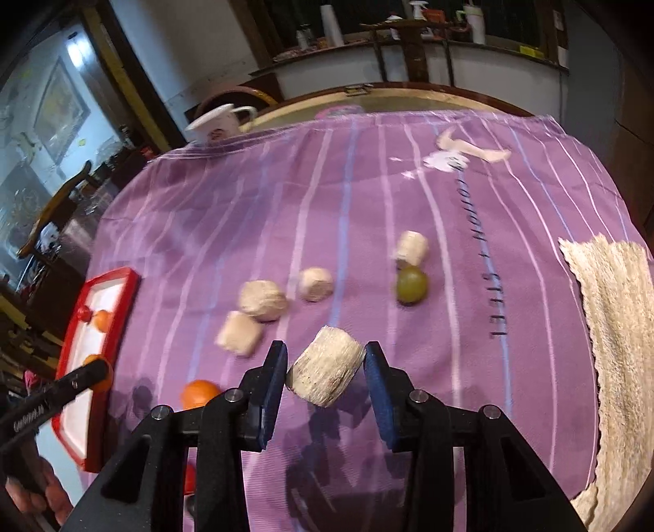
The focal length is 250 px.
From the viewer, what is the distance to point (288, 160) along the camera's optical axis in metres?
0.317

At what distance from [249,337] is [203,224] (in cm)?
21.3

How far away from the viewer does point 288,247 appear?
0.239 meters

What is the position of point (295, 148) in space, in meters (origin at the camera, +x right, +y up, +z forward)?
(-0.041, 0.196, 0.329)

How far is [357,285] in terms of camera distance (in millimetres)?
199

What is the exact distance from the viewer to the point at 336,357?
4.37 inches

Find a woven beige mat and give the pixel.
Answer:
[617, 327]

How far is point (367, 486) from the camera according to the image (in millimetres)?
116

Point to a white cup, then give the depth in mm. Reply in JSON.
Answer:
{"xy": [219, 123], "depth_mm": 367}

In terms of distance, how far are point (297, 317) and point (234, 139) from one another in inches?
15.36

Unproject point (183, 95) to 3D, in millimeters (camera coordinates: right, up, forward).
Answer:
(-1022, 1369, 1239)

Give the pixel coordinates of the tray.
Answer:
(123, 282)

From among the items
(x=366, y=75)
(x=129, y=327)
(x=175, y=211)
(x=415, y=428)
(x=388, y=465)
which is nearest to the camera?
(x=415, y=428)

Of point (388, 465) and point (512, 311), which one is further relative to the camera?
point (512, 311)

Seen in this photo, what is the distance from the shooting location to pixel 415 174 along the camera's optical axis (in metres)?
0.242

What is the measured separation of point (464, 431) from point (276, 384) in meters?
0.071

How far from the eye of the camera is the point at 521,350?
0.132 meters

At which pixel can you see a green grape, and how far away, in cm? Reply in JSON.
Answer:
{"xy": [412, 285], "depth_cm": 16.8}

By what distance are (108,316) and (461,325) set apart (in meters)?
0.419

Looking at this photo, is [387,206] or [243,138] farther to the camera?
[243,138]

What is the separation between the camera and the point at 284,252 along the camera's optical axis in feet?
0.777
